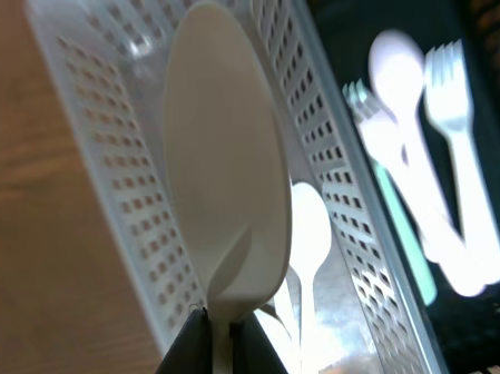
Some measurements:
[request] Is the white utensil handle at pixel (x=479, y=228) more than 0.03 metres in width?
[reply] no
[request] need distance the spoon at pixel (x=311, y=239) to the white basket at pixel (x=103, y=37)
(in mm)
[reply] 196 millimetres
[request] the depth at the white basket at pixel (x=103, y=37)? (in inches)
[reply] 9.3 inches
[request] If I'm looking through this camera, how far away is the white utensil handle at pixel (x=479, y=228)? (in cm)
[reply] 24.0 centimetres
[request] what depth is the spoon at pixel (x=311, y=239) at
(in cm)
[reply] 25.5 centimetres
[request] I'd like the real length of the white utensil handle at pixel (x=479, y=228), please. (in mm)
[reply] 104 millimetres
